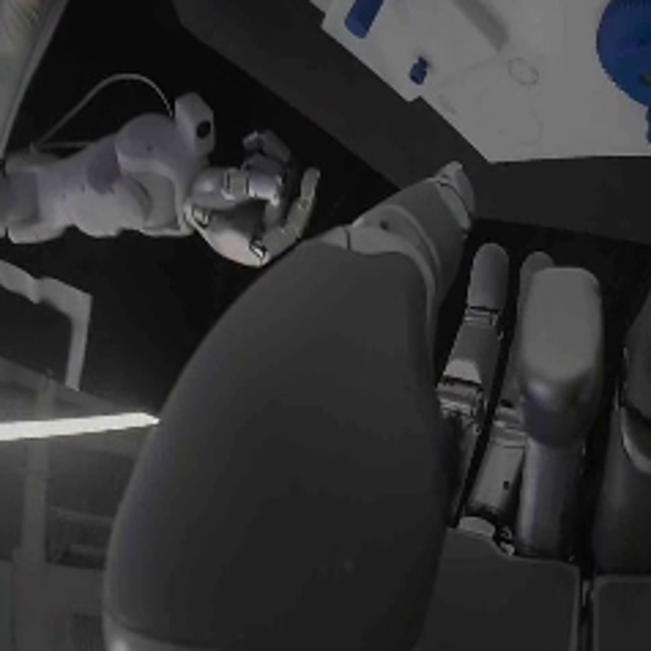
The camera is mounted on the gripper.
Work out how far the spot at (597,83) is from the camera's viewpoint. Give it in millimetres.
171 millimetres.

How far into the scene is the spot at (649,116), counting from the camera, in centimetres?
14.2 centimetres.

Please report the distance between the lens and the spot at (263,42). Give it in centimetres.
52.1 centimetres.

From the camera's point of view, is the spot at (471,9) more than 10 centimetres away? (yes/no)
Yes.

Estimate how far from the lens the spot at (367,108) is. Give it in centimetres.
50.4 centimetres.

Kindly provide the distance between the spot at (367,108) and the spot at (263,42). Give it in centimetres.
19.2 centimetres.

